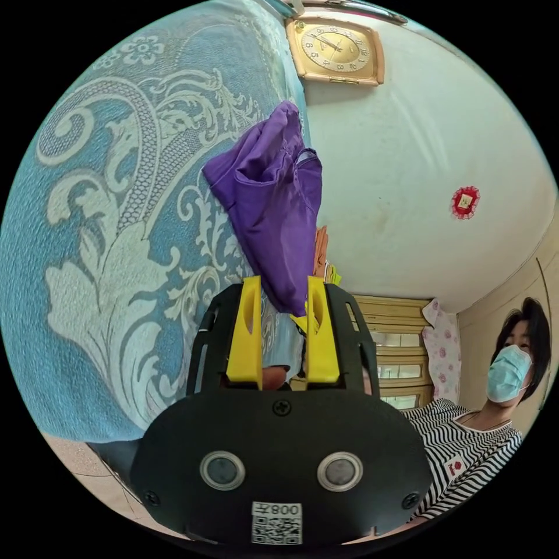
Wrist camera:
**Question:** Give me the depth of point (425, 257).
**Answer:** Approximately 47.4 inches.

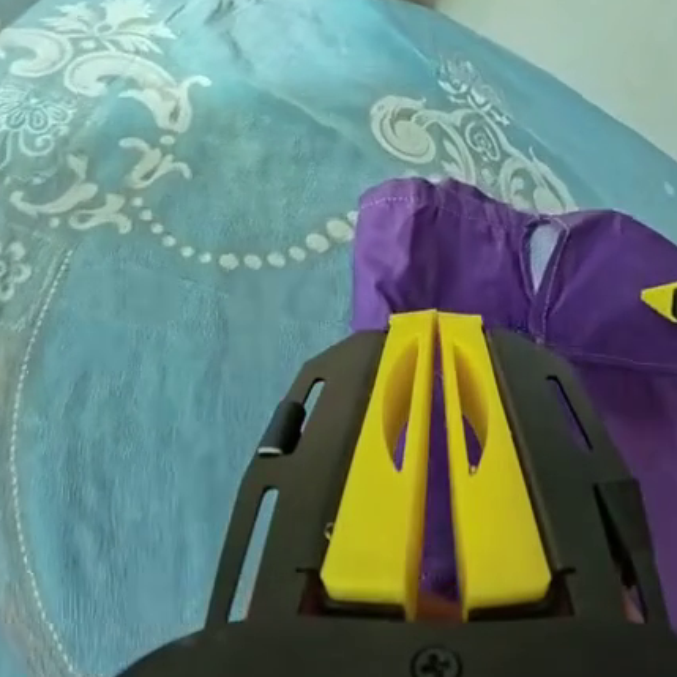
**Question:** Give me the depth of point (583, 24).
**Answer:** Approximately 21.1 inches.

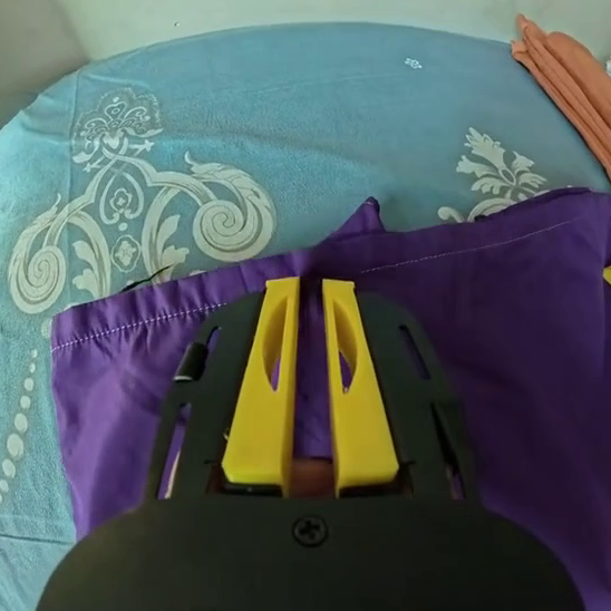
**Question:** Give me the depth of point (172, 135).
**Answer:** Approximately 11.2 inches.

